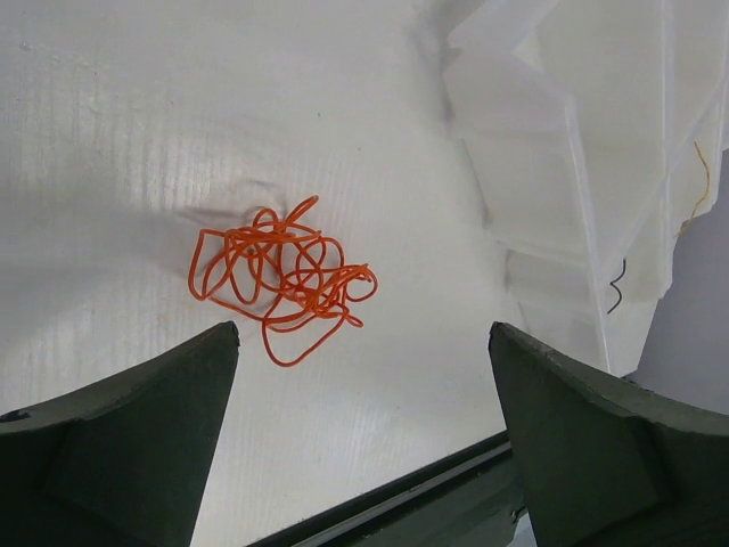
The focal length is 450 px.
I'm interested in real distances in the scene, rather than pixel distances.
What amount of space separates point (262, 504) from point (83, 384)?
128mm

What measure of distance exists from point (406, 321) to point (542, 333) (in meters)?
0.177

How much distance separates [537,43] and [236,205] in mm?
245

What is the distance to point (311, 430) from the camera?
0.259 m

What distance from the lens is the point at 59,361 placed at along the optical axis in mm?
161

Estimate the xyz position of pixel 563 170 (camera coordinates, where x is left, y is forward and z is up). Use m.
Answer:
(-0.104, 0.236, 0.058)

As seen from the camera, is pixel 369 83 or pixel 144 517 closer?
pixel 144 517

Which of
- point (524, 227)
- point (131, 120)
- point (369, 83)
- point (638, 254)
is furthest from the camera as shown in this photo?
point (638, 254)

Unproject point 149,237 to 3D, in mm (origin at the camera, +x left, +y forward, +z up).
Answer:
(84, 171, 17)

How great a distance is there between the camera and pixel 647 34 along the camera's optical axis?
10.35 inches

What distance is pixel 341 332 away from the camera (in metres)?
0.255

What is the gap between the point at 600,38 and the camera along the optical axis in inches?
11.00

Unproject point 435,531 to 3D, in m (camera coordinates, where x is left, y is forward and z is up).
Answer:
(-0.061, 0.397, -0.225)

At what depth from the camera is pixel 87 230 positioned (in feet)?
0.511

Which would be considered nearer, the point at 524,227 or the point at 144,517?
the point at 144,517

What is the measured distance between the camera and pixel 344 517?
0.307 metres

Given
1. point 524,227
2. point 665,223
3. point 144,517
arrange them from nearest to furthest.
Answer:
point 144,517, point 524,227, point 665,223

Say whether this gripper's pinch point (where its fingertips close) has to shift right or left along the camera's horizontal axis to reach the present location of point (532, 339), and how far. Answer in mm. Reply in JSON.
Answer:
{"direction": "right", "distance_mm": 48}

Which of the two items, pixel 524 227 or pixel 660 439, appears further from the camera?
pixel 524 227

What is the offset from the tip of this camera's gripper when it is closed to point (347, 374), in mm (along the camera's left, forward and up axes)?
(10, 119, -39)

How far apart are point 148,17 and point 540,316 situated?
1.130 ft

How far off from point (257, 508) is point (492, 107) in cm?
25.5

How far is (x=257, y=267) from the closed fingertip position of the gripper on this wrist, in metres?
0.078

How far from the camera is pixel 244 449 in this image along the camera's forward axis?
23.0 cm

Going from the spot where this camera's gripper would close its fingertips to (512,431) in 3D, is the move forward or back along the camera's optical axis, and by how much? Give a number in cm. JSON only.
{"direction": "back", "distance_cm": 2.3}

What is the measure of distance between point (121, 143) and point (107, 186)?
0.052 feet

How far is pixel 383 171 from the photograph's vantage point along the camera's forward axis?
0.244 m
